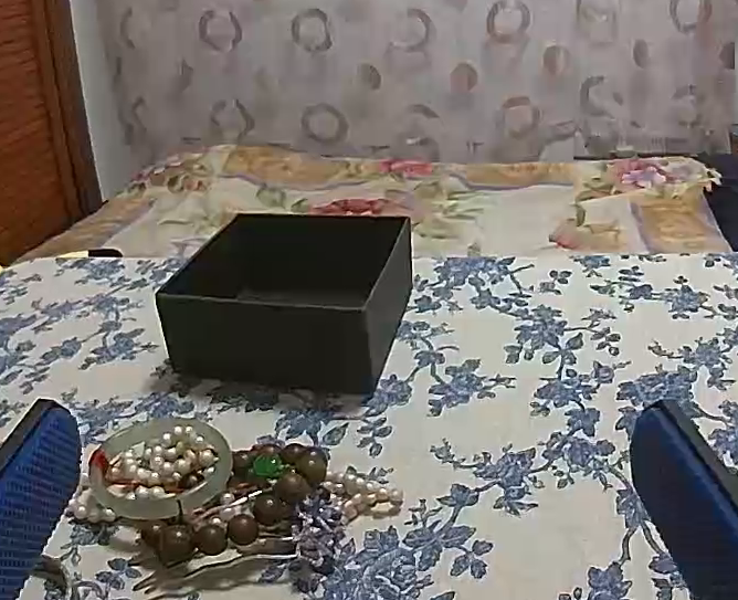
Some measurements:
Looking at this photo, what's the depth of the surface at 27,398 in metres?

roughly 0.39 metres

Would you say the surface at 352,12 is behind the surface at 186,290, depth-wise, from the camera's view? Yes or no?

yes

distance camera the surface at 158,35
[metres]

roughly 2.19 metres

